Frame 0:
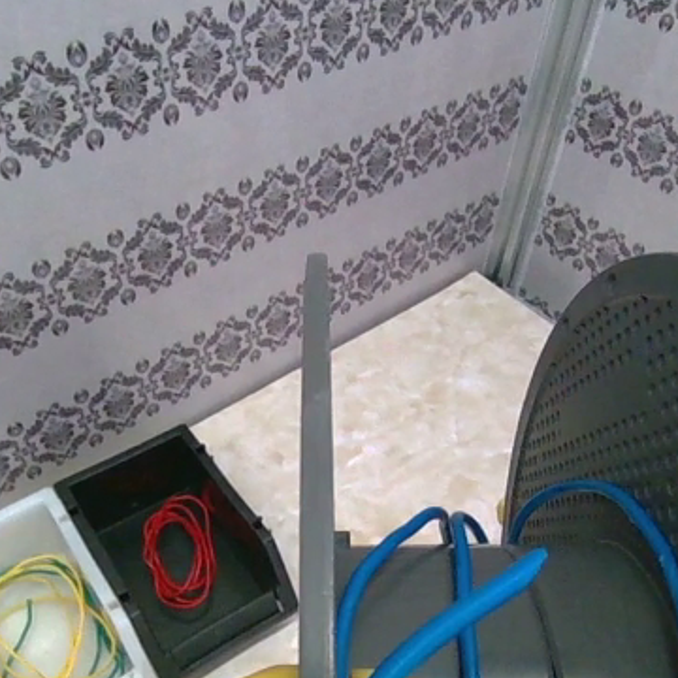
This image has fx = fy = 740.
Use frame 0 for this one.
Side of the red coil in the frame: left.
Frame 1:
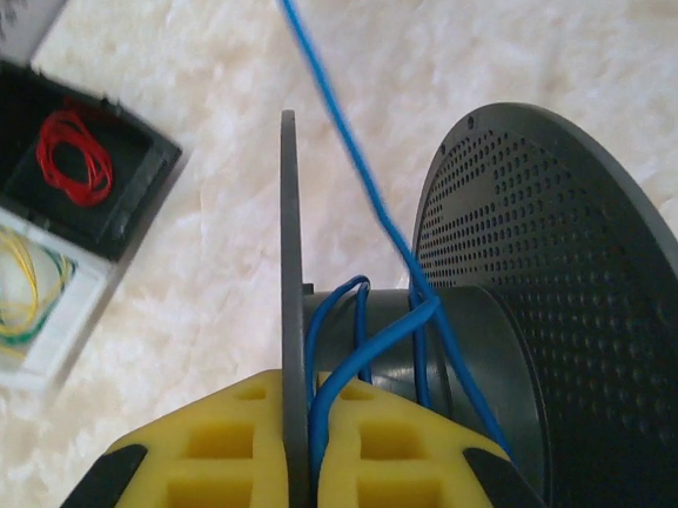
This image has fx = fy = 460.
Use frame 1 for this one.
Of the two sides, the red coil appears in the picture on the left.
